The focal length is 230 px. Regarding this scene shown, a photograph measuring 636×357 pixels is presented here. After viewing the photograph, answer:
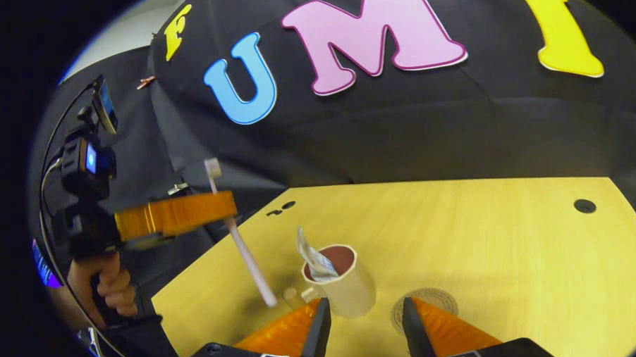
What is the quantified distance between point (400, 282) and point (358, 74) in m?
0.476

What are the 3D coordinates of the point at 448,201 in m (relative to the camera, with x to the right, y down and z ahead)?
(0.277, 0.052, 0.423)

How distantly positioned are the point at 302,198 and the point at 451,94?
0.600 m

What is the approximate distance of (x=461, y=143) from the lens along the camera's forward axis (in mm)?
427

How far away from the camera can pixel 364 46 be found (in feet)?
1.334

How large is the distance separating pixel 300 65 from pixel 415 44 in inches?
11.13

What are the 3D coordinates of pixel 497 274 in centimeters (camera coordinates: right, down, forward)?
(23.6, 14.2, 20.4)

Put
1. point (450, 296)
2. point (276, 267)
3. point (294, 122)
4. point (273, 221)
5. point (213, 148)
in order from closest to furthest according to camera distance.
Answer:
point (450, 296), point (276, 267), point (294, 122), point (273, 221), point (213, 148)

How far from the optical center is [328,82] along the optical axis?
19.79 inches

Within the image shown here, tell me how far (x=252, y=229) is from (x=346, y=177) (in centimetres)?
38.1

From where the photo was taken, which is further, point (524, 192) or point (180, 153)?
point (180, 153)

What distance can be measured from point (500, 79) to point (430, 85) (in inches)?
5.98

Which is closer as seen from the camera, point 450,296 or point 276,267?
point 450,296

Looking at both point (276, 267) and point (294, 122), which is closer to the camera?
point (276, 267)

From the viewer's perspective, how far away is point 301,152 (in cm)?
70.9

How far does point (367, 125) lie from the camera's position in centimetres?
53.2

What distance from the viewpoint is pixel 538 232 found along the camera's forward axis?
8.67 inches

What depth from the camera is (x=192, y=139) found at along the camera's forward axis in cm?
99.4

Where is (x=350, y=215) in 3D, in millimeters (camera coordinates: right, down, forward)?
(80, 102, 545)

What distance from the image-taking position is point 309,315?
11.6cm

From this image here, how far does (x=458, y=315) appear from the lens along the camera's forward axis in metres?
0.181

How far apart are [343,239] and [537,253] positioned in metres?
0.376

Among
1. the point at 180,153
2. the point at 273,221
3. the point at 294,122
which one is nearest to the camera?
the point at 294,122
